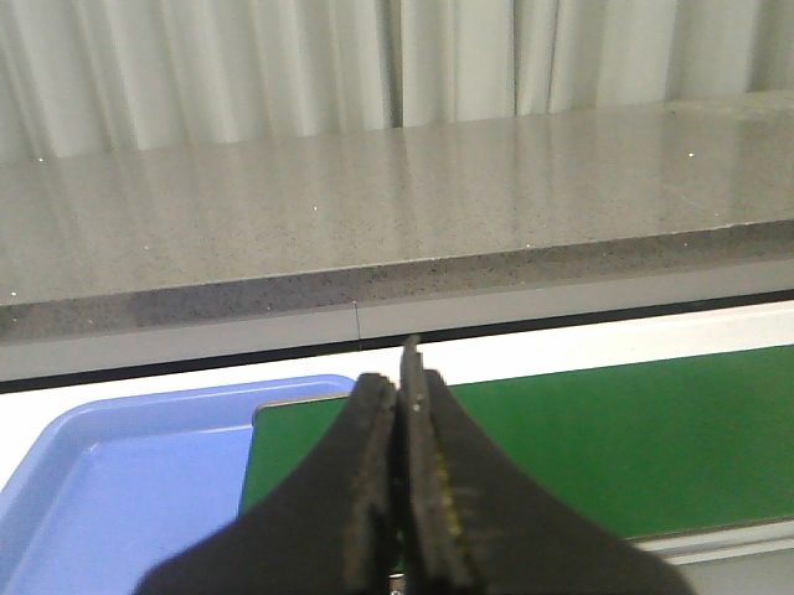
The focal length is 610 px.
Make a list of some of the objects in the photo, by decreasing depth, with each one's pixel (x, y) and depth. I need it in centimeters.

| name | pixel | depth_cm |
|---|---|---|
| blue plastic tray | [109, 491] | 46.5 |
| green board | [700, 441] | 37.1 |

